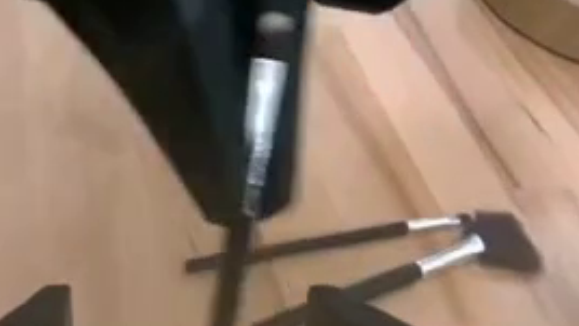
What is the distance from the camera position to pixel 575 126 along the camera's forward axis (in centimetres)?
43.2

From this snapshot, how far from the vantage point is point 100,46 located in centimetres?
15.6

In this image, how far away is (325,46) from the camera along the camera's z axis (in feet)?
1.353

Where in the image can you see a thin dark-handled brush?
(225,301)

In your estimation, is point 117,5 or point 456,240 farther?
point 456,240

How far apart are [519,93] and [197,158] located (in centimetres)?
33.3

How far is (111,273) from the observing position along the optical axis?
0.837 ft

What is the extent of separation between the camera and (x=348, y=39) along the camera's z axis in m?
0.426

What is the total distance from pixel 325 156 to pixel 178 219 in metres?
0.088

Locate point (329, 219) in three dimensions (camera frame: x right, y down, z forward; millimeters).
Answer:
(16, 25, 316)

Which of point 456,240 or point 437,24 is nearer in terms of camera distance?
point 456,240

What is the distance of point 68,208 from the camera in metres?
0.270

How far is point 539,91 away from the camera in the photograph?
44.7 cm

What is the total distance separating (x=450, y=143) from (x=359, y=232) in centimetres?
9.5

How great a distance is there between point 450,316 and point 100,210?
5.77 inches

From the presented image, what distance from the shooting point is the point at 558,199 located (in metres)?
0.379

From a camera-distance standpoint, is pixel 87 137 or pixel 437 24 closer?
pixel 87 137

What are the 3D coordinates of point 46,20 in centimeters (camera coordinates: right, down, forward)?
(-12.5, -7.4, 34.9)
